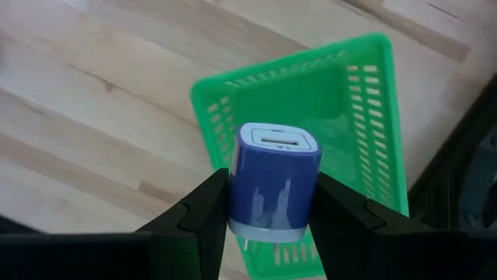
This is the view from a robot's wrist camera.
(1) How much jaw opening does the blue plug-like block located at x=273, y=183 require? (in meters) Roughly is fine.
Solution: I'd say 0.03 m.
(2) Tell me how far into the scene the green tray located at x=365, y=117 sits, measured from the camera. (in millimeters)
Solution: Approximately 189 mm.
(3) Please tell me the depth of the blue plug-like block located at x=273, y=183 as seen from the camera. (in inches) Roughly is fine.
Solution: It's 3 in away.
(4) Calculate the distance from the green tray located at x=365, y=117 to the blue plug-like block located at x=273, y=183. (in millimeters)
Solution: They're about 138 mm apart.
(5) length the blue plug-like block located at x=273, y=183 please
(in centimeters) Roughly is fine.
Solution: 4 cm.
